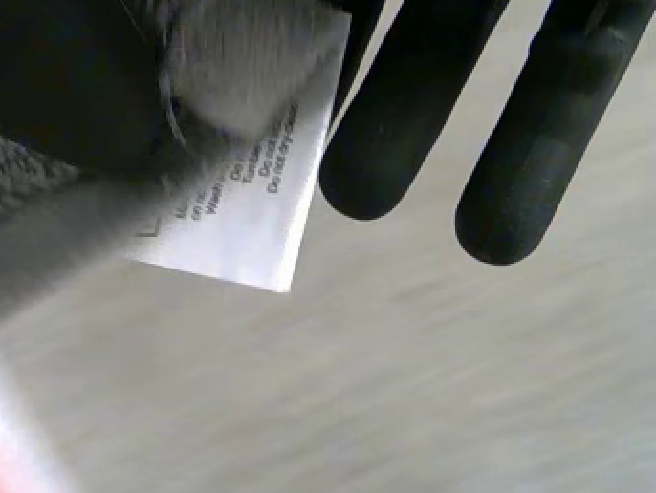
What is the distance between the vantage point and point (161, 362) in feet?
1.985

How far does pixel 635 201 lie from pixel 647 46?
4.49 inches

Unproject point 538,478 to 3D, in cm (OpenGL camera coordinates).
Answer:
(17.2, -19.1, -63.5)

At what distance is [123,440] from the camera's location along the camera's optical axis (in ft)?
2.032

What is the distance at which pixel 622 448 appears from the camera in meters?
0.631

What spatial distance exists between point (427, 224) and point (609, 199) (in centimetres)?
13.8

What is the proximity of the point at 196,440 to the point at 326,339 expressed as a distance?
0.139 metres

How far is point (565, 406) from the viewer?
62.2cm

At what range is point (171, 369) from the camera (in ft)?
1.992

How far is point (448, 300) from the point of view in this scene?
601mm

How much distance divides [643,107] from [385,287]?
0.233m

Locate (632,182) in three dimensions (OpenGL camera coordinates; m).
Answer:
(0.228, 0.048, -0.584)

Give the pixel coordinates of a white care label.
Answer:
(240, 199)

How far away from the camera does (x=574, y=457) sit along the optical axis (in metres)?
0.632

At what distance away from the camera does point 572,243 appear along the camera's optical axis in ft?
1.947
